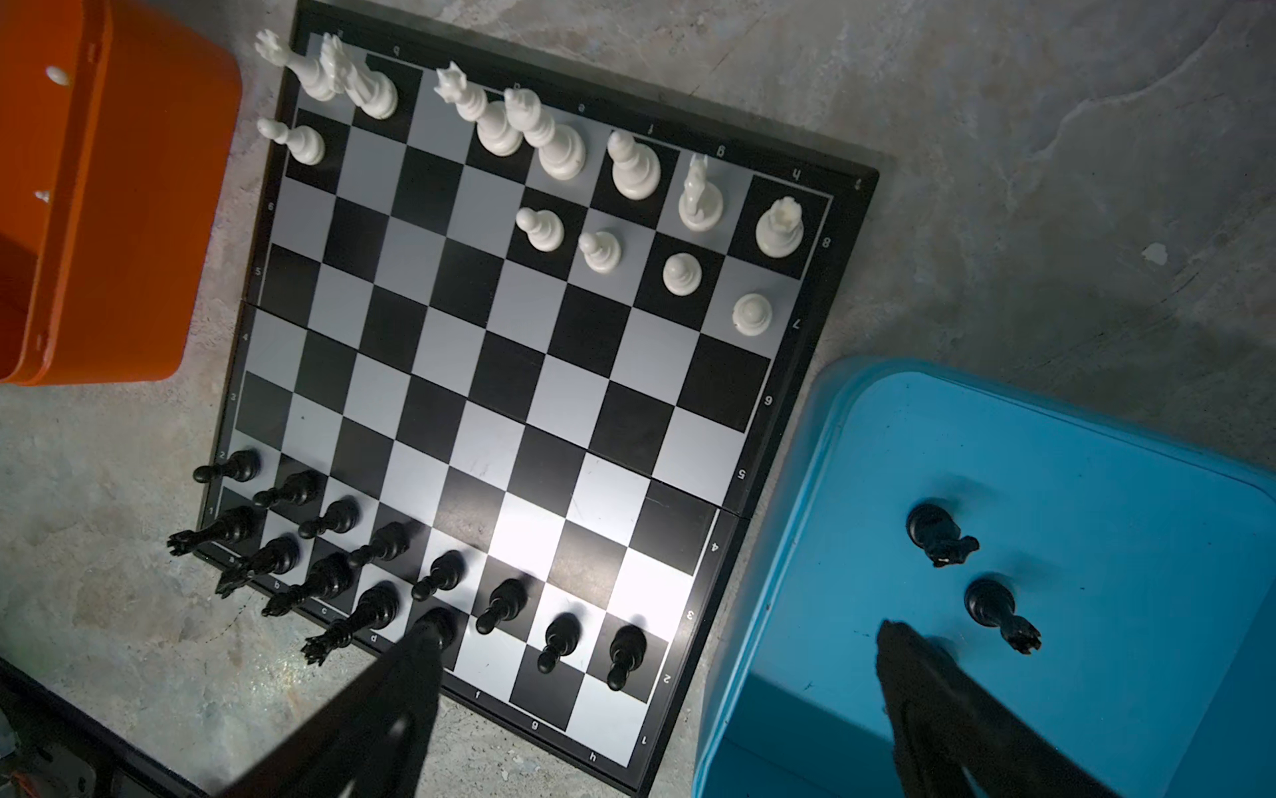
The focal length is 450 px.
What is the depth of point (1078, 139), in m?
0.175
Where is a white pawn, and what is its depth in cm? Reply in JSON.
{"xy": [303, 139], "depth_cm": 21.1}
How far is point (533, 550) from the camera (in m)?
0.213
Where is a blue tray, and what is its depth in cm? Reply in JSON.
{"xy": [1123, 527], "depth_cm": 18.0}
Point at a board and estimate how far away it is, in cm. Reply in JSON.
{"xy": [547, 411], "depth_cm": 20.7}
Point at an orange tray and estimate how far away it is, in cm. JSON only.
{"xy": [130, 187], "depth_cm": 21.6}
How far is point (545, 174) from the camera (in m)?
0.198
